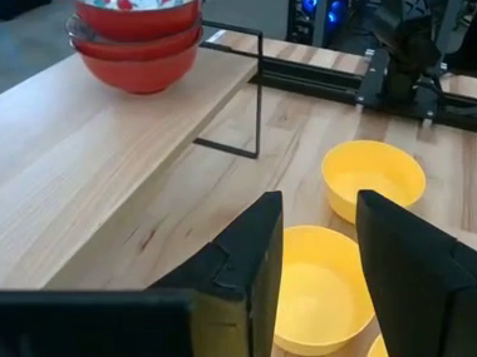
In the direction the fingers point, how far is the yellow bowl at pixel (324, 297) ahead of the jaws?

21.5cm

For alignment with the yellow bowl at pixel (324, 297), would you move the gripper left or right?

right

